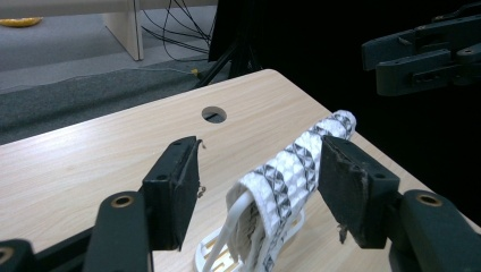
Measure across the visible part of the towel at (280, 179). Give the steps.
Actual span ~ 12.1 cm
Edges: (233, 258), (312, 126)
Apparent span = sqrt((312 - 233)**2 + (258 - 126)**2) = 154 px
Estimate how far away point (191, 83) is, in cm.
156.3
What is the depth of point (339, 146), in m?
0.089
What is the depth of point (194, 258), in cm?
27.9
